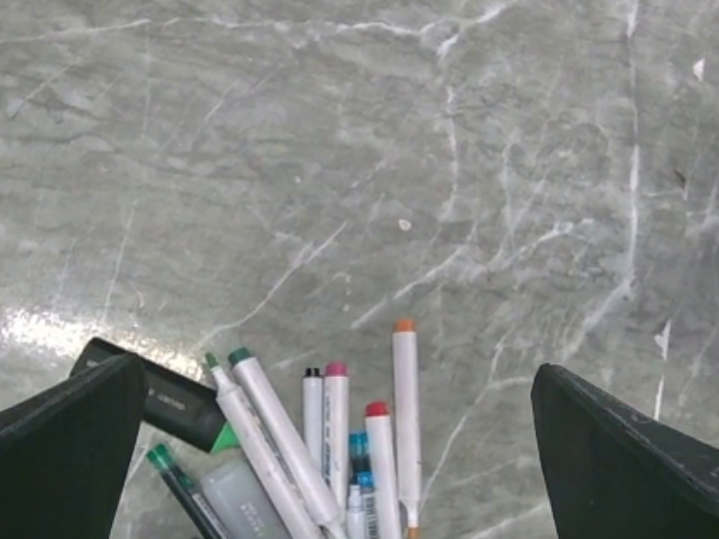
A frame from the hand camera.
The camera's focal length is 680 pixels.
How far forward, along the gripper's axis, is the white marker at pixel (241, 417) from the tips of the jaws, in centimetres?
That'd be 7.2 cm.
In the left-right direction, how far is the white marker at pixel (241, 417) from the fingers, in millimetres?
51 mm to the left, approximately.
